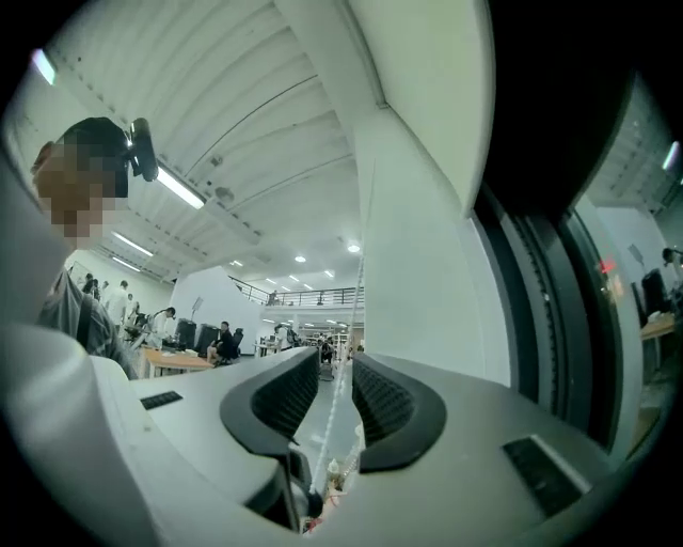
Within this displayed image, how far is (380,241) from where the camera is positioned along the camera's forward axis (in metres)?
0.324

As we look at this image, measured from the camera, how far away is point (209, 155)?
3.491 ft

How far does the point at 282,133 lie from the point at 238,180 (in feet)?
2.330

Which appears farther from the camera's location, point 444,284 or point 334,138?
point 334,138

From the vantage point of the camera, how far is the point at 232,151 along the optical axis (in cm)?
107.0

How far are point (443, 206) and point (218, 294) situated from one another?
16.672 feet

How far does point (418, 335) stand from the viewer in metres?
0.231

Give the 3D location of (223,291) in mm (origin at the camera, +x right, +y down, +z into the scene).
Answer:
(-3179, 560, 3970)

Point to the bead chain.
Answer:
[337, 391]

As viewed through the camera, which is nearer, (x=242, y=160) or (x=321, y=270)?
(x=242, y=160)

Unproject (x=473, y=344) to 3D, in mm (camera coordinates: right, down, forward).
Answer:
(208, 112, 189)

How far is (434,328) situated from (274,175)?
1.688m

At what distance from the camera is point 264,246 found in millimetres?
2166

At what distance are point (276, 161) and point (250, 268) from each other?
3.551 m

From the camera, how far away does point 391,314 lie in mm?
262

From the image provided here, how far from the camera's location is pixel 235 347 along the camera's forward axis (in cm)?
332.0

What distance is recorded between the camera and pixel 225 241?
2.455 metres

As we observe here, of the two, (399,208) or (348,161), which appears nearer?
(399,208)
